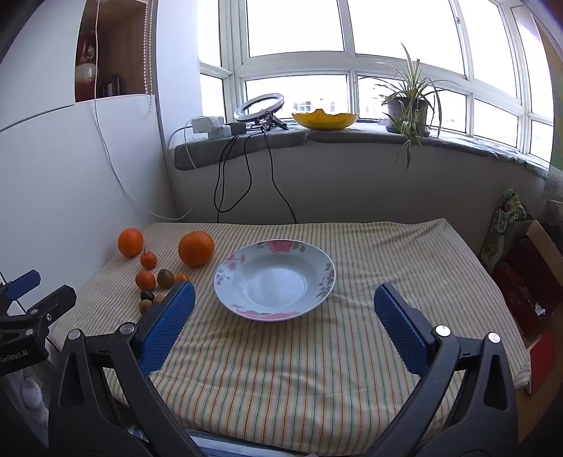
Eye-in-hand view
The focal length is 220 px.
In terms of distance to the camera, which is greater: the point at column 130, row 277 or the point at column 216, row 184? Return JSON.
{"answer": "point at column 216, row 184"}
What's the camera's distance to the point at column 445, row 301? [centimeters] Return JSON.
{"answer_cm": 24.4}
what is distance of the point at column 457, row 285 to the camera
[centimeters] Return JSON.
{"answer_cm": 26.2}
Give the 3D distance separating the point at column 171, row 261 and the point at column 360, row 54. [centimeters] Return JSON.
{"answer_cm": 139.0}
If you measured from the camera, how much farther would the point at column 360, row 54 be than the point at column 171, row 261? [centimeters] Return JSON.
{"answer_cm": 53.3}
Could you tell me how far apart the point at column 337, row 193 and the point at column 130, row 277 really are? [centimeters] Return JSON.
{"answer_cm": 55.9}
